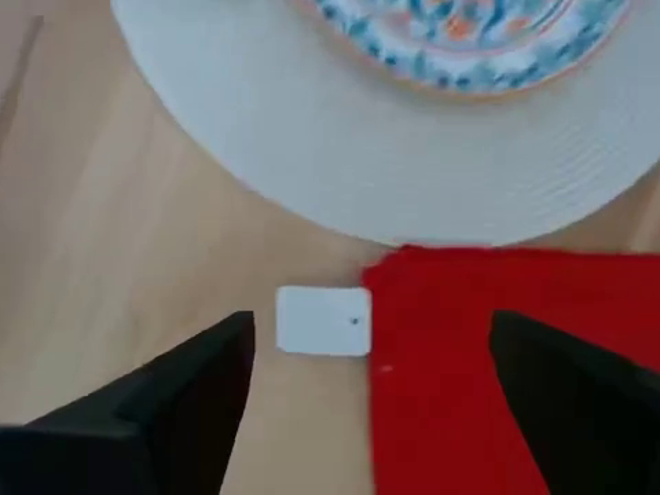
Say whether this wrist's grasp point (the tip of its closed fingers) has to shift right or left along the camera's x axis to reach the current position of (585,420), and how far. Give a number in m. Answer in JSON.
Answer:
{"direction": "right", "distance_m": 0.031}

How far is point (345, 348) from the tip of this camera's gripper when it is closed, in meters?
0.126

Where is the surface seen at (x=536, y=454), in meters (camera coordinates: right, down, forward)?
(0.041, 0.041, 0.086)

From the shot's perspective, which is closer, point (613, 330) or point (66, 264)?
point (66, 264)

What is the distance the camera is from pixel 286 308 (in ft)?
0.764

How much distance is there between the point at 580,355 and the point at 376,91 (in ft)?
0.623

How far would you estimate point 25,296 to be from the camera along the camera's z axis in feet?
0.733

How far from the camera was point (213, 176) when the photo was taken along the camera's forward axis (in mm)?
233

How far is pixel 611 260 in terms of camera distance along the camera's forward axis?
253mm

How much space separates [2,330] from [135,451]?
22.0 cm

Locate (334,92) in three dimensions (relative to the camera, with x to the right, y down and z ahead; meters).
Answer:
(0.002, -0.081, 0.235)

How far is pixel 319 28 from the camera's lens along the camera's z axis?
9.16 inches

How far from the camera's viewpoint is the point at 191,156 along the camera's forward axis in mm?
231

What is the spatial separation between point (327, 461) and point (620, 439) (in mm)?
201

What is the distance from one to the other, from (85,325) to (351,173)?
157mm

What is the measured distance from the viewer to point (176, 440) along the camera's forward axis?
0.213 feet

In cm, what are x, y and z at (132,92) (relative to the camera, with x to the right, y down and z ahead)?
(-10.1, -7.9, 22.8)

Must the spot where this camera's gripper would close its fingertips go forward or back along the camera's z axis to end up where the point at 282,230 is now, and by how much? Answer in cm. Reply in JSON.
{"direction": "forward", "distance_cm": 12.7}

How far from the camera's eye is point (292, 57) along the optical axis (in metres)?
0.232

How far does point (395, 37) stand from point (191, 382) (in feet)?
0.705

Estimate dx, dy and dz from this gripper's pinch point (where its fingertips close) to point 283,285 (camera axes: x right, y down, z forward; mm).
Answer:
(-35, 0, 127)

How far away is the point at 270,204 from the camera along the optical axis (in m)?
0.235

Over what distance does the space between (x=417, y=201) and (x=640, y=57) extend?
0.518 feet
